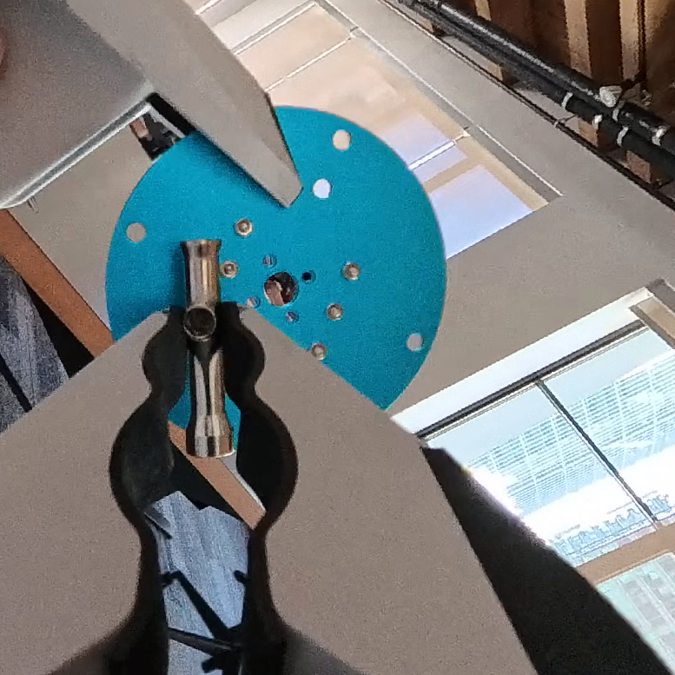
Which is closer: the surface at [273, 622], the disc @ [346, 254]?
surface at [273, 622]
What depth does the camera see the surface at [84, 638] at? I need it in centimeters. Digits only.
6.5
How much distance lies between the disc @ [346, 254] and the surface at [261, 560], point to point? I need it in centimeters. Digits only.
10.0
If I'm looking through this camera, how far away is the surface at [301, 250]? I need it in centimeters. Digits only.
16.4
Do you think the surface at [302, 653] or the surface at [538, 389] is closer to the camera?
surface at [302, 653]
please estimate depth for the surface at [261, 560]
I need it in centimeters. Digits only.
7.8
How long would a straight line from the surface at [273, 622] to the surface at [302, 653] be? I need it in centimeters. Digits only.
0.4
